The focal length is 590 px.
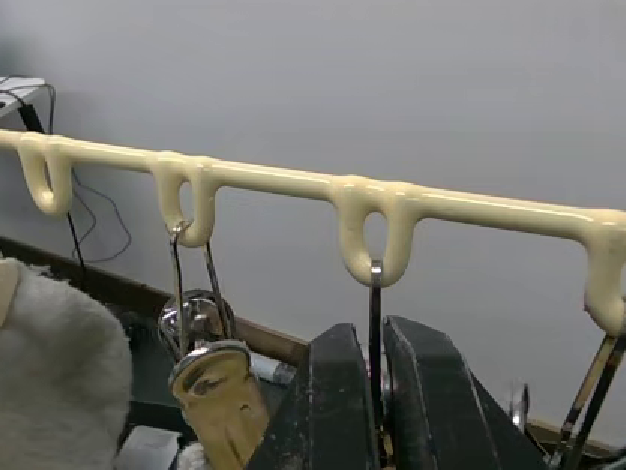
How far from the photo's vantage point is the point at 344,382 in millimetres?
77

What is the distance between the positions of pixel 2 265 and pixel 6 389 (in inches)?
1.97

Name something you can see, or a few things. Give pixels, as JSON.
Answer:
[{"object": "bar", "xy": [470, 209]}, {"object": "clip", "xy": [376, 314]}]

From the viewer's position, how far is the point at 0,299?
20.2 cm

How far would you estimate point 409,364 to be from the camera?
82 millimetres

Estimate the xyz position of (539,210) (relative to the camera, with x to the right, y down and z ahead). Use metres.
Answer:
(0.047, -0.005, 0.121)

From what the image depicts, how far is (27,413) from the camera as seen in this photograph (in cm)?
22.2

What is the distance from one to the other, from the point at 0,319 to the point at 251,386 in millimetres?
101

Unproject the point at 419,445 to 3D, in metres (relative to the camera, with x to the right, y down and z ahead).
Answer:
(0.013, 0.025, 0.069)

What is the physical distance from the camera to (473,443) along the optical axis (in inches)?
2.65

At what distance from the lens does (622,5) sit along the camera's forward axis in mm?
702

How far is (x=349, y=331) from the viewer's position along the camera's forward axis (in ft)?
0.31

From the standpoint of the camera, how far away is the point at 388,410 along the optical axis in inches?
3.34
